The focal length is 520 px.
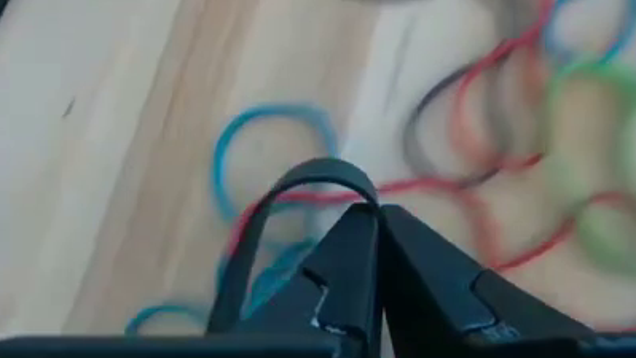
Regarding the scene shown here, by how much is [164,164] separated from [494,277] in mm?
130

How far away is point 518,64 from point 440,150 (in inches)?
1.63

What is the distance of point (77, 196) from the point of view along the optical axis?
0.582 feet

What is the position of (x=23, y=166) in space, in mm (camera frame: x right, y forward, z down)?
(-101, 182, -5)

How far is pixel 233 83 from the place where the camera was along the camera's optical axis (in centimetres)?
18.2

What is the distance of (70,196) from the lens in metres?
0.177

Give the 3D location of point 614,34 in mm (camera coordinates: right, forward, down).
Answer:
(103, 173, -50)

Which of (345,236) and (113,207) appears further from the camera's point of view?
(113,207)

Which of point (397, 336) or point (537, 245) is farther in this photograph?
point (537, 245)

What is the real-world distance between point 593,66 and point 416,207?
7.9cm

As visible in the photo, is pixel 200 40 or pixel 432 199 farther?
pixel 200 40

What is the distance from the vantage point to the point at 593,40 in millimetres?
173

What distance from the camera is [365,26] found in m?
0.182

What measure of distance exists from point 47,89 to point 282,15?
0.089 metres

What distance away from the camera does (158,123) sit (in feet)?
0.593

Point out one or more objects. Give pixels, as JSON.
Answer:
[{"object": "dark rubber band", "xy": [294, 198]}]

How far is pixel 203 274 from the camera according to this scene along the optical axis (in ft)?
0.549

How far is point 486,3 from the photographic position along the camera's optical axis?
17.9cm
